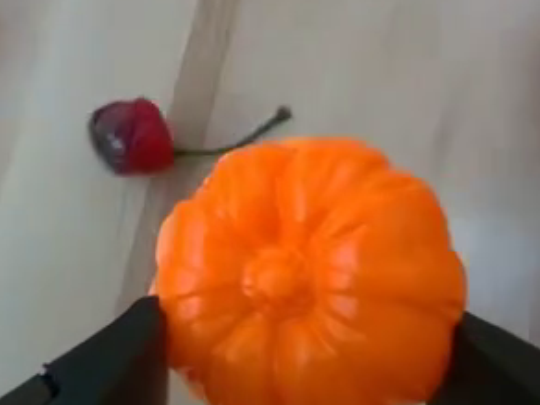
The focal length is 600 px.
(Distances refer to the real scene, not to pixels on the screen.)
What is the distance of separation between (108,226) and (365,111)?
3.10 inches

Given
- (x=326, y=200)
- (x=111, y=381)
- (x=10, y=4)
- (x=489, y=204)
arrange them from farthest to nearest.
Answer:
1. (x=10, y=4)
2. (x=489, y=204)
3. (x=326, y=200)
4. (x=111, y=381)

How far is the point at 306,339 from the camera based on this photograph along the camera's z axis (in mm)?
94

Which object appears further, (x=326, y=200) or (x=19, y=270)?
(x=19, y=270)

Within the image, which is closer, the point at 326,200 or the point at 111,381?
the point at 111,381

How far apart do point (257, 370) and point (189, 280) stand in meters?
0.018

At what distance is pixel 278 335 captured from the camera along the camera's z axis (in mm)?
96

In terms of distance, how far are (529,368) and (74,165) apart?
0.440 ft

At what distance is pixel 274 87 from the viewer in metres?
0.169

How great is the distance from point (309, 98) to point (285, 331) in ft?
0.289

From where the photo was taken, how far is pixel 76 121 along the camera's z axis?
0.569 feet

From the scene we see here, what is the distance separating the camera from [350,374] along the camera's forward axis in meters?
0.092

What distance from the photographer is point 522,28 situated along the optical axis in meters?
0.165

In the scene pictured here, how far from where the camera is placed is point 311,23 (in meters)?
0.171

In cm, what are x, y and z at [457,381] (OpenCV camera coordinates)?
(2.8, 2.7, 8.9)

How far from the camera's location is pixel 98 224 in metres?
0.169

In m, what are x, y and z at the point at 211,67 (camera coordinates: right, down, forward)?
(-0.017, -0.038, 0.172)

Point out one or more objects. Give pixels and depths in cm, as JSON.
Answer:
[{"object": "small orange toy pumpkin", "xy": [309, 289], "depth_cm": 9.6}]
